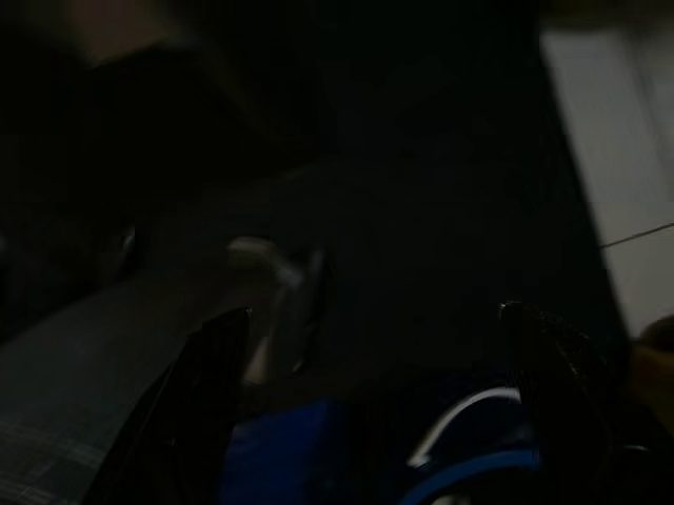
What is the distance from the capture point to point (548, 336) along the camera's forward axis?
0.087 m

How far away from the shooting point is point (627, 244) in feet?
2.355

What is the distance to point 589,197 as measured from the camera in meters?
0.732

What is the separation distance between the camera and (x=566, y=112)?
2.499 feet

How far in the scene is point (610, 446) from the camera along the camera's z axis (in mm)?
67

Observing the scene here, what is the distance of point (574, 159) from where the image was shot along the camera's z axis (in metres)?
0.744

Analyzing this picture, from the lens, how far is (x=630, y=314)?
0.714m

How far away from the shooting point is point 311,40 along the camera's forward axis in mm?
843

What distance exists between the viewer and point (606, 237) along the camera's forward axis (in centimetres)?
72.5
